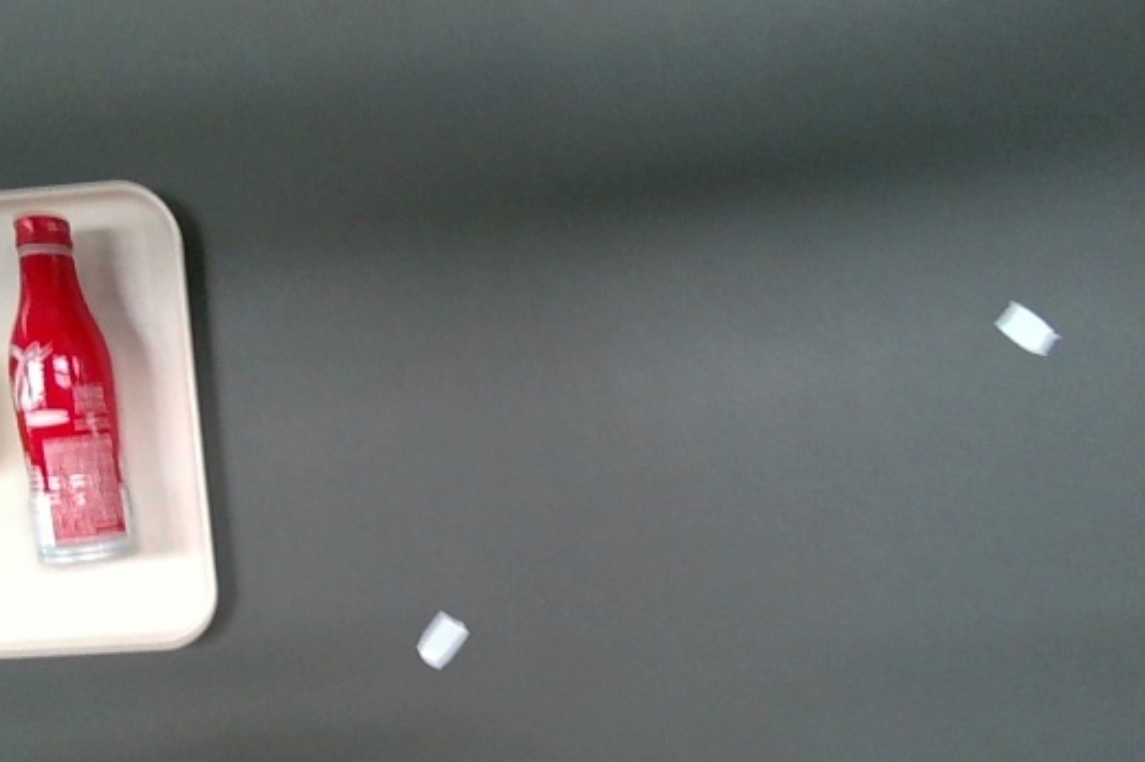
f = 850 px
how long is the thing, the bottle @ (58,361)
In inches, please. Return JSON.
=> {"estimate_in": 7.5}
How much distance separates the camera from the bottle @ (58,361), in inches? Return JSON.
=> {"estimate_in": 17.9}
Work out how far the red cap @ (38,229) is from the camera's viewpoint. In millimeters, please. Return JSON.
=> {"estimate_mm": 454}
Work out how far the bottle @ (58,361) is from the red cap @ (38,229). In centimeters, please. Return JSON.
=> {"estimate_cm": 7.2}
